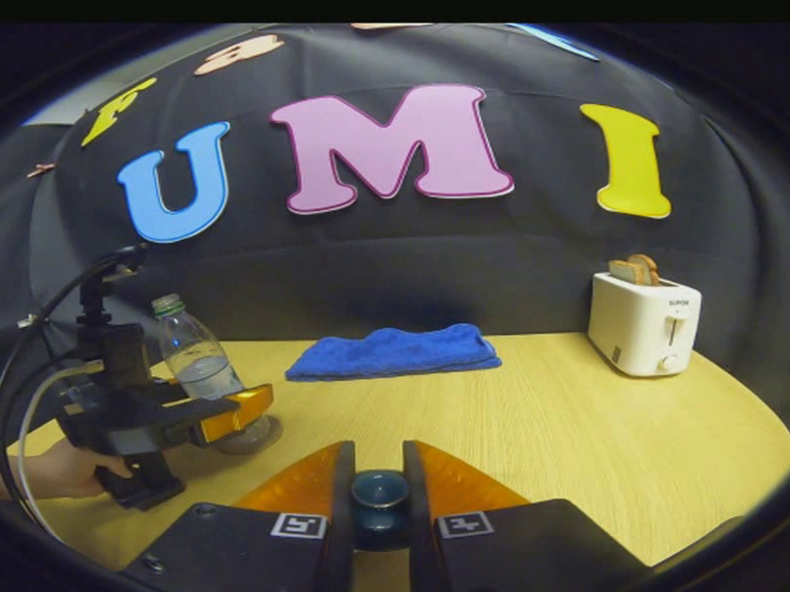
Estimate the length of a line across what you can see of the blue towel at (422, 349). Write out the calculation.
Actual size: about 32.9 cm
Edge pixels: (299, 358), (491, 345)
Size in the image = sqrt((491 - 299)^2 + (358 - 345)^2) = 192 px
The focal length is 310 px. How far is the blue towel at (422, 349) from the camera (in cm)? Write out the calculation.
Distance from the camera = focal length * actual size / size in the image = 310 * 32.9 / 192 = 53.1 cm
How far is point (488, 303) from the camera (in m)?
0.54
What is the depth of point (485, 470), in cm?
26.1
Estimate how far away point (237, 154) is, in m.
0.46
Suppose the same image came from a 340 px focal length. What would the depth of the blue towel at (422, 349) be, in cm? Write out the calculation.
Distance from the camera = focal length * actual size / size in the image = 340 * 32.9 / 192 = 58.3 cm
